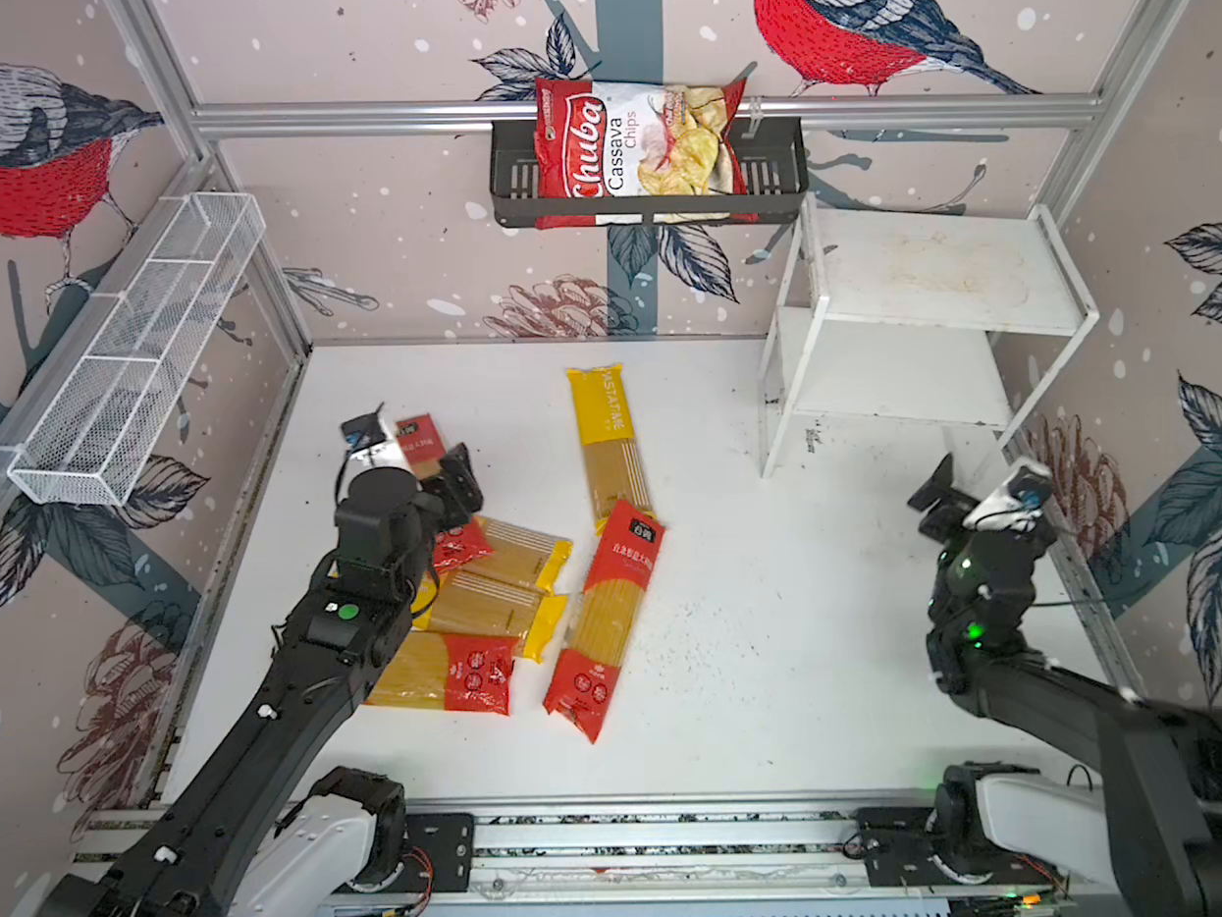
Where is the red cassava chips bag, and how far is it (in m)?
(618, 149), 0.887 m
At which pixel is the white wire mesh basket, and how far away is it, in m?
(91, 437), 0.717 m
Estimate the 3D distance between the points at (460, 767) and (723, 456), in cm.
55.0
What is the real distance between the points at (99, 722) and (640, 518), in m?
0.66
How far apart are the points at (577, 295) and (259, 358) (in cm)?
53.3
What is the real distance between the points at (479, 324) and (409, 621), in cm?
72.6
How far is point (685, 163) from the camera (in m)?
0.89
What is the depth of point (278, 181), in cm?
104.7
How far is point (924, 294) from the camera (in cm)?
82.2
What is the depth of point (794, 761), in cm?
80.7
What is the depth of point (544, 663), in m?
0.87
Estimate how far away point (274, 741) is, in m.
0.48
